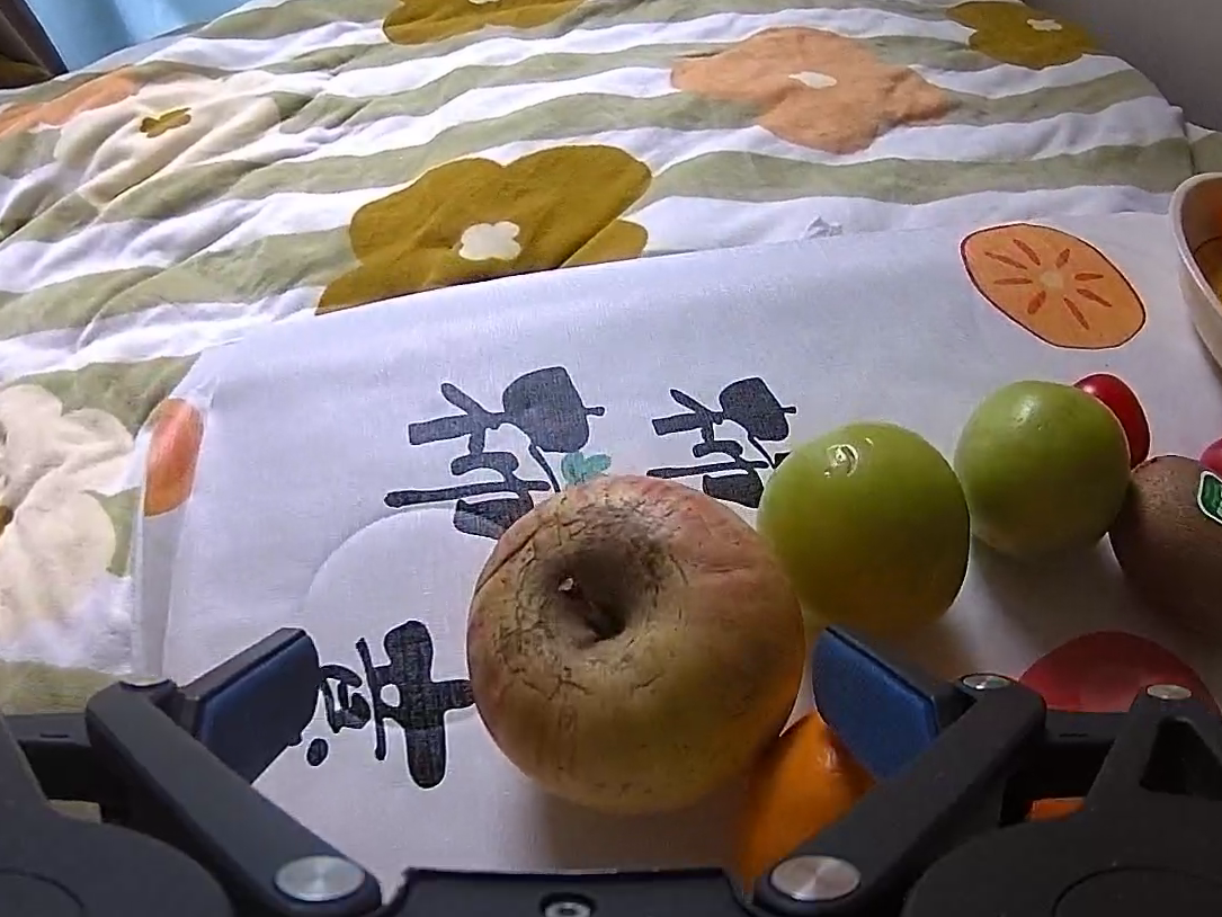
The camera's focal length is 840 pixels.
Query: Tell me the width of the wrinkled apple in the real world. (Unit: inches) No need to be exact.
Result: 3 inches
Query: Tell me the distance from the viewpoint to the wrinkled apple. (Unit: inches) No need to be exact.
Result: 6 inches
